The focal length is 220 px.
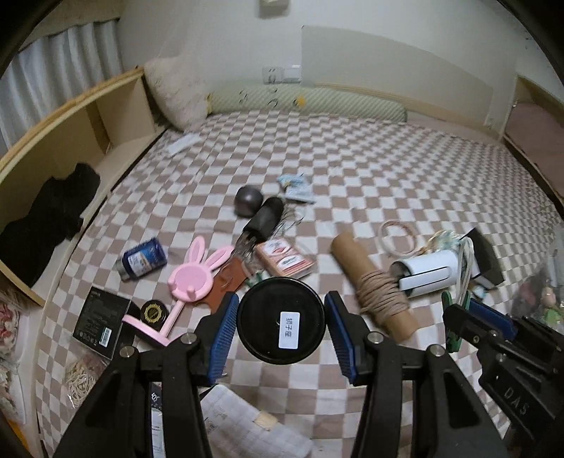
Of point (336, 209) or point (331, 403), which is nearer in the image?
point (331, 403)

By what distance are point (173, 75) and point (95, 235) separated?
0.588m

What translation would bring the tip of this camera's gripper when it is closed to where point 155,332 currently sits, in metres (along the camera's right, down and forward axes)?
(-0.142, 0.070, 0.073)

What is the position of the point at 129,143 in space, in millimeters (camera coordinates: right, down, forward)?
(-582, -380, 630)

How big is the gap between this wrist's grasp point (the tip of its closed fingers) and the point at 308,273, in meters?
0.219

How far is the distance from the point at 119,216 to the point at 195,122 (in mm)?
475

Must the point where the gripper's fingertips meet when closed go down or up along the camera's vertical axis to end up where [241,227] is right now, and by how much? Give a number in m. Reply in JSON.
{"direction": "up", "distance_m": 0.062}

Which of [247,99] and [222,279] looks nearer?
[222,279]

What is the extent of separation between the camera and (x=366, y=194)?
1.508 feet

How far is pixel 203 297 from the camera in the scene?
0.308 metres

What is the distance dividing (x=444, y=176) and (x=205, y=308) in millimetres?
735

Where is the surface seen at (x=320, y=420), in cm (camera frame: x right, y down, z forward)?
(5.3, 23.1, 20.6)

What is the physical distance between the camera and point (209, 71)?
2.400 feet

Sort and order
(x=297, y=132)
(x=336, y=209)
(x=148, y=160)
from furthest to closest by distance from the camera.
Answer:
(x=297, y=132), (x=148, y=160), (x=336, y=209)

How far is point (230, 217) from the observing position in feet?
1.400

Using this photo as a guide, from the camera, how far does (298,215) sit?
0.431 metres

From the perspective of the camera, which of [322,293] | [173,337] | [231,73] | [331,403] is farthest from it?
[231,73]

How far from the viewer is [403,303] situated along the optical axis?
25.5 cm

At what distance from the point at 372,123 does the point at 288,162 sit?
1.560 feet

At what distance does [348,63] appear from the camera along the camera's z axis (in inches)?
26.97

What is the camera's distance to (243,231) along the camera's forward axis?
379 millimetres

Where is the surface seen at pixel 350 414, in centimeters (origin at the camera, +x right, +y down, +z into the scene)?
(9.3, 22.7, 20.5)

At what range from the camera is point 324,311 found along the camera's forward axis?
4.28 inches

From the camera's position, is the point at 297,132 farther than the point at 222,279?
Yes

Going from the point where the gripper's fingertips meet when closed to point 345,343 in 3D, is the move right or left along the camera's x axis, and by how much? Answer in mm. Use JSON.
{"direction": "right", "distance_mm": 27}

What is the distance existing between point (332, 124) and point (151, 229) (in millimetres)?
690

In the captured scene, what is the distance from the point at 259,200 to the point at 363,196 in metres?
0.235
